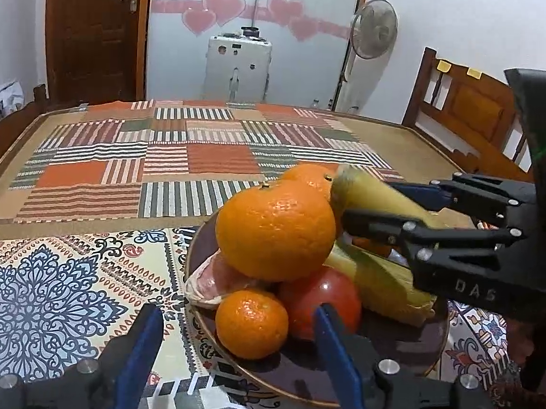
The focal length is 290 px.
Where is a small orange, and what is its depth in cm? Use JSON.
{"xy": [251, 323], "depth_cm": 13.1}
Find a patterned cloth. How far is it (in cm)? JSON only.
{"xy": [39, 308], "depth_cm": 16.6}
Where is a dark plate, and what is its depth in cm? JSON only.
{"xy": [287, 379], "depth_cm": 13.5}
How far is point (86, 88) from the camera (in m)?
2.07
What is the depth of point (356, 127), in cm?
118.9
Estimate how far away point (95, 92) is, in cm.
211.1
